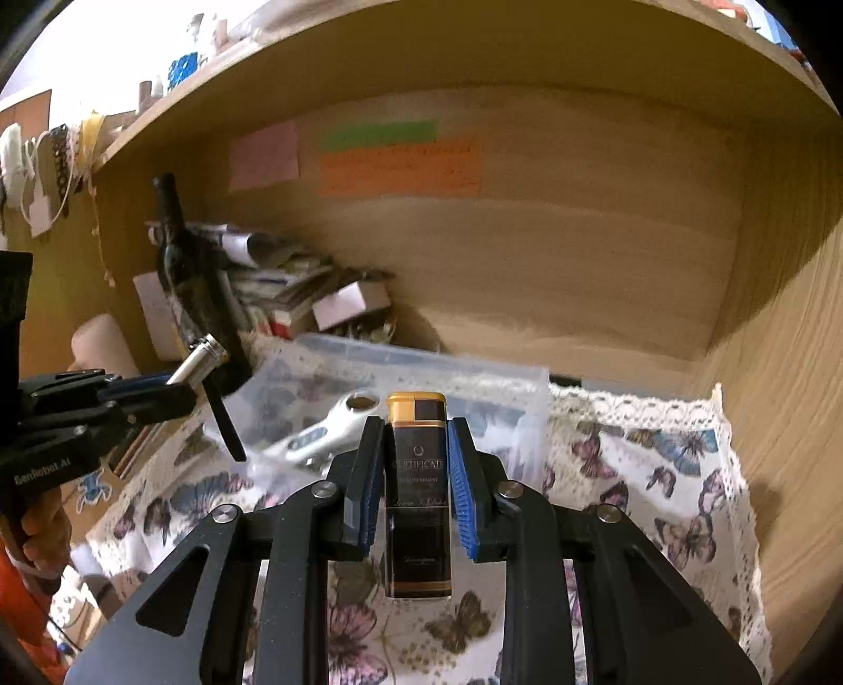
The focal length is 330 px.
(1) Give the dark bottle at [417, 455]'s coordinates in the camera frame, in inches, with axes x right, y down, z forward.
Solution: [0.1, 1.5, 4.4]
